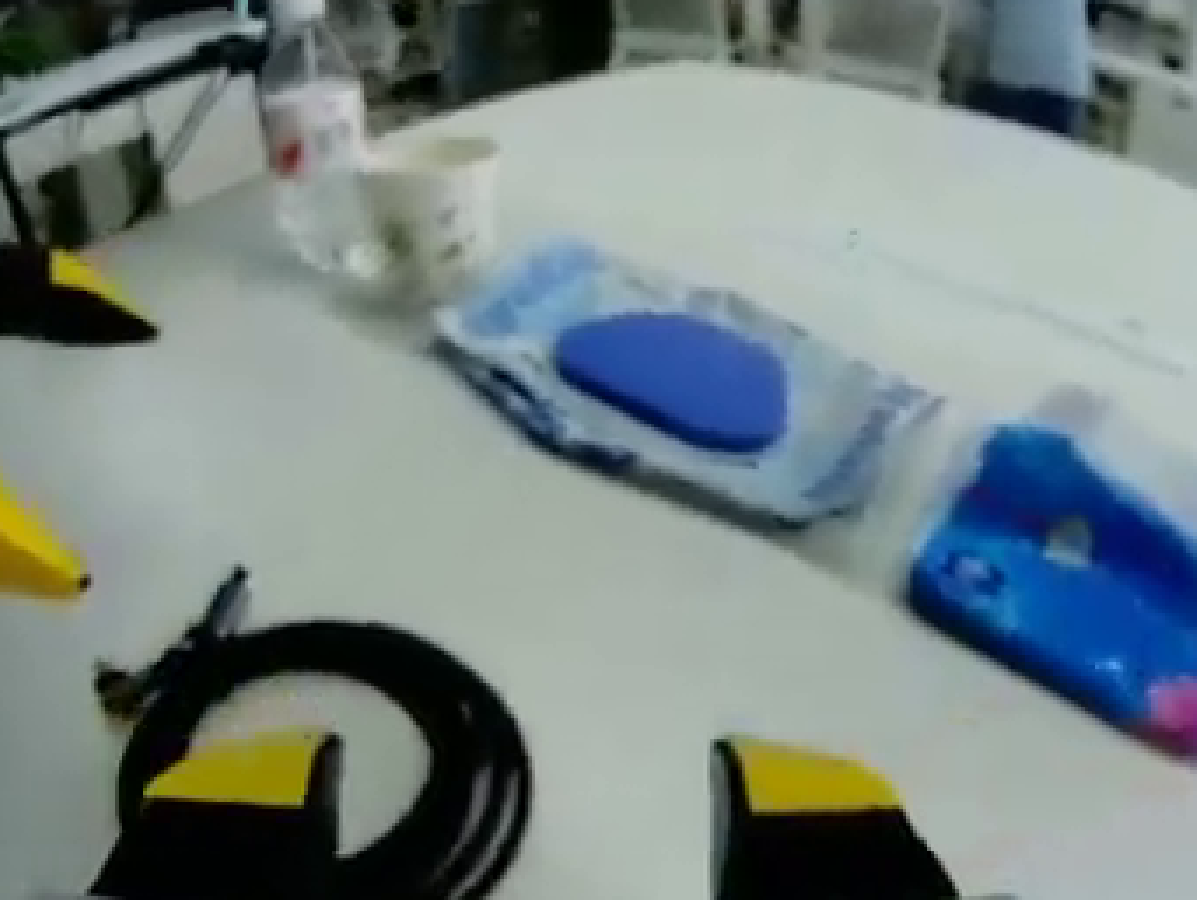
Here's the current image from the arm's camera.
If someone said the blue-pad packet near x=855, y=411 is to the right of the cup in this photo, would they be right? yes
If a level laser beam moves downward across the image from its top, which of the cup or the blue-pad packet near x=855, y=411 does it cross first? the cup
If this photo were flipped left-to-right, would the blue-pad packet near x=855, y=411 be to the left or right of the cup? left
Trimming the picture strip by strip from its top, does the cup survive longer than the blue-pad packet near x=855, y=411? no
